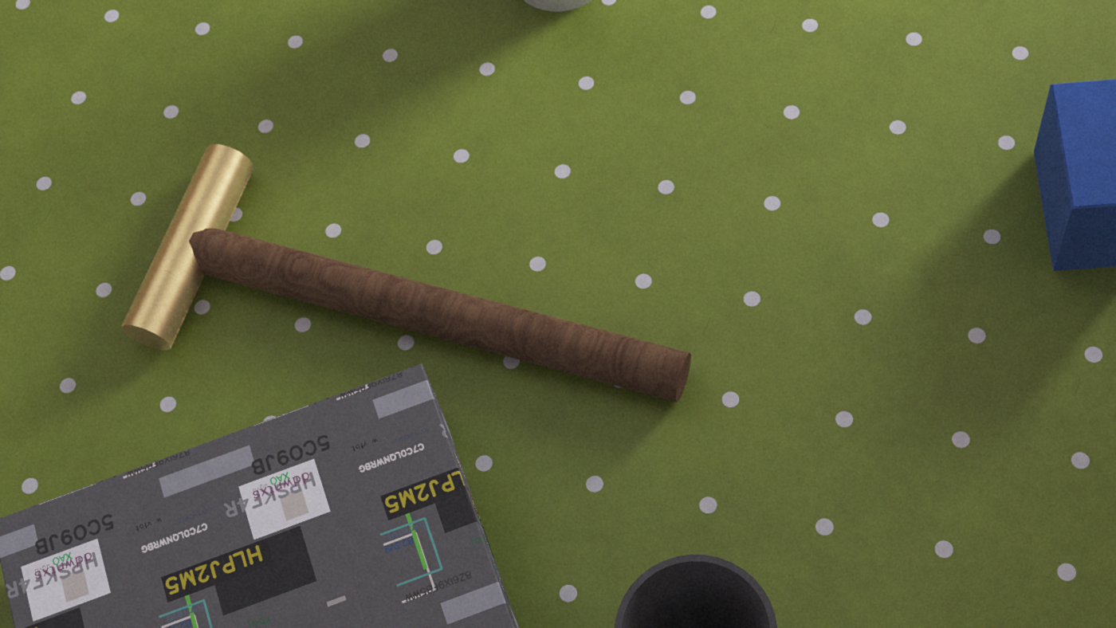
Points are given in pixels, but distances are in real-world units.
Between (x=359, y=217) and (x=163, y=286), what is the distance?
4.26 inches

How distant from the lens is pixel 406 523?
2.645 ft

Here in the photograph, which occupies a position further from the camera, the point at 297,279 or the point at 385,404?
the point at 297,279

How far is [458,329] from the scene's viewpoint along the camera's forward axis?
890 mm

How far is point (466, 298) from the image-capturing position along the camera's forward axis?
894 mm

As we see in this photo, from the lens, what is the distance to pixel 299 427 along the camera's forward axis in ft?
2.731

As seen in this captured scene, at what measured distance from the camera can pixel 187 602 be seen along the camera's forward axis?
801mm

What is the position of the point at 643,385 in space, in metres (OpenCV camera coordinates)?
(0.041, 0.035, 0.869)

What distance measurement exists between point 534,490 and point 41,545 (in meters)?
0.231

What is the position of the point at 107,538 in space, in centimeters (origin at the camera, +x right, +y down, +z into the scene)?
(-20.6, 10.2, 81.9)

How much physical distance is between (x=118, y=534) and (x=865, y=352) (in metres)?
0.367

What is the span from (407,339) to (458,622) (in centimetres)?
18.2

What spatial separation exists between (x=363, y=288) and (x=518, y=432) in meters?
0.107

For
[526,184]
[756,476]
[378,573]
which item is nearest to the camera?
[378,573]

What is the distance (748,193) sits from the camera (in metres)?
0.930

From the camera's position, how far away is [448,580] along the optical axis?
79.2 centimetres

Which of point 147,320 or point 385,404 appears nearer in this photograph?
point 385,404

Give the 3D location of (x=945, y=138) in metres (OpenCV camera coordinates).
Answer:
(0.201, -0.091, 0.931)

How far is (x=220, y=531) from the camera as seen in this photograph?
814 mm

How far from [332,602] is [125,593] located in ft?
0.314

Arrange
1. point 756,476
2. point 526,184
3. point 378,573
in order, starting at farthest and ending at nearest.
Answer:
point 526,184, point 756,476, point 378,573

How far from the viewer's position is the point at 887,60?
37.62 inches
